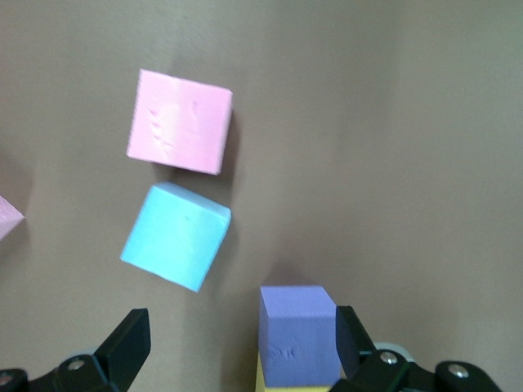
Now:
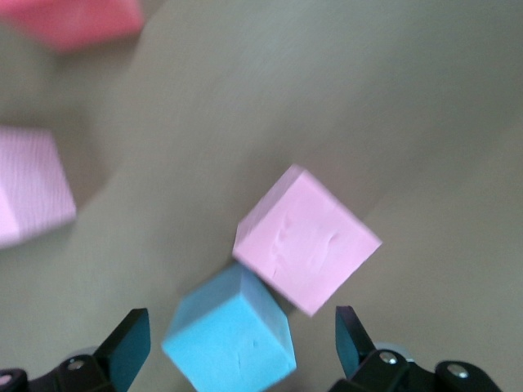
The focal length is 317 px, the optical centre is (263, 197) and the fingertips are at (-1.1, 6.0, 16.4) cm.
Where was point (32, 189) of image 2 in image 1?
out of view
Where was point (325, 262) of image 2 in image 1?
[200, 127]
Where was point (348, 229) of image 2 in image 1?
[199, 92]
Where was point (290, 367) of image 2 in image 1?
[225, 221]
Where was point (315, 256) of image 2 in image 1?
[190, 128]
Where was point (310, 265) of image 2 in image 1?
[191, 136]
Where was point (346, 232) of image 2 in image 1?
[200, 95]
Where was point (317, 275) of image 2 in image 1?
[200, 141]
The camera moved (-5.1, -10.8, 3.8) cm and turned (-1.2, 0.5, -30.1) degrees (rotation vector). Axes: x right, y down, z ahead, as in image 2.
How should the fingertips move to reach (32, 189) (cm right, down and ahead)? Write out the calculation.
Match in image 1: out of view, so can't triangulate
Depth ≈ 19.2 cm
Right of the camera ≈ -14.2 cm
Down from the camera ≈ -0.5 cm
Offset = (right, down, depth) − fingertips = (-14.2, -0.5, 19.2) − (-1.1, 6.0, 16.4) = (-13.1, -6.5, 2.8) cm
Between the fingers? no
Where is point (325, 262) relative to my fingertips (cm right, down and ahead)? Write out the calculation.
Match in image 1: (200, 127)
Lens distortion: small
With the camera's turn undone = (200, 127) rotated by (1.2, -0.5, 30.1) degrees = (243, 97)
Shift in y = 97 − 262 = -165 px
Pixels from centre = 97 − 197 = -100 px
Depth = (focal length × move down − pixels from centre × move ahead) / shift = (317 × (-10.8) − (-100) × 3.8) / (-165) = (-3423.6 − (-380)) / (-165) = -3043.6 / (-165) = 18.4 cm
Right of the camera = (x − centre x) × depth / focal length = (325 − 263) × 18.4 / 317 = 3.6 cm
Down from the camera = (y − centre y) × depth / focal length = (262 − 197) × 18.4 / 317 = 3.8 cm
Offset = (right, down, depth) − fingertips = (3.6, 3.8, 18.4) − (-1.1, 6.0, 16.4) = (4.7, -2.2, 2.0) cm
Between the fingers? no
